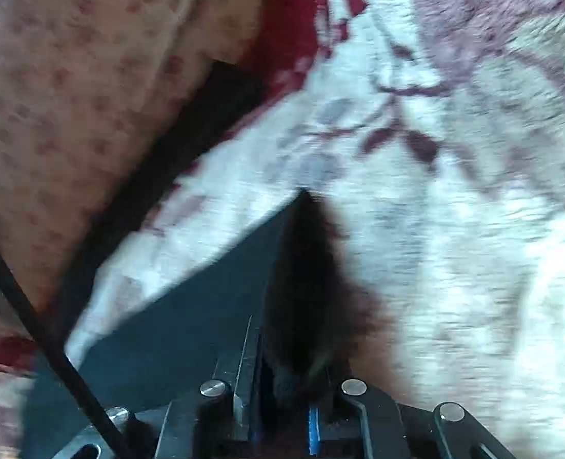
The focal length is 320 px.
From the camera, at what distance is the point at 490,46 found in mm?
96

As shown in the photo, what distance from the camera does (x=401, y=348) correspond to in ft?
0.345

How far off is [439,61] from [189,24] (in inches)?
11.94

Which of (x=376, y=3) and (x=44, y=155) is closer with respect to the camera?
(x=376, y=3)

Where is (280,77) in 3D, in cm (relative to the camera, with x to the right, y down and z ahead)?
(-0.2, -14.8, 28.3)

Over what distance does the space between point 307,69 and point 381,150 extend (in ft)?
0.469

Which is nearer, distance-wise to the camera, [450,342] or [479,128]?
[450,342]

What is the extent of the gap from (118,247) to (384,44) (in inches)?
12.77

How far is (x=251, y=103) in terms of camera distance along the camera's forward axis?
28.8 centimetres

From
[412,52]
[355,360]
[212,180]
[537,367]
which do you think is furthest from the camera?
[212,180]

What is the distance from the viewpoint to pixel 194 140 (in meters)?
0.309

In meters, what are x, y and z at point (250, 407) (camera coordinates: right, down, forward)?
(-0.008, 0.044, 0.070)

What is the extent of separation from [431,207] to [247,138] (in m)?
0.169

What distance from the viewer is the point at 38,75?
33.6 cm

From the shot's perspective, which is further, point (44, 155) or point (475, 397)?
point (44, 155)

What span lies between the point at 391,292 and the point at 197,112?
0.959 ft

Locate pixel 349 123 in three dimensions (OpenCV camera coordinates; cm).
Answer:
(4.1, -6.5, 18.4)

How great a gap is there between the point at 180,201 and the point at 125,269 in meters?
0.089

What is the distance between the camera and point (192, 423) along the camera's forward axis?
0.061 meters

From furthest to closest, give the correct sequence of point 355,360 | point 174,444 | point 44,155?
1. point 44,155
2. point 355,360
3. point 174,444

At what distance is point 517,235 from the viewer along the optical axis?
9.7cm

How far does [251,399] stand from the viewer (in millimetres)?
73

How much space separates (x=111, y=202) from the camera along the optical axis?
1.304 ft
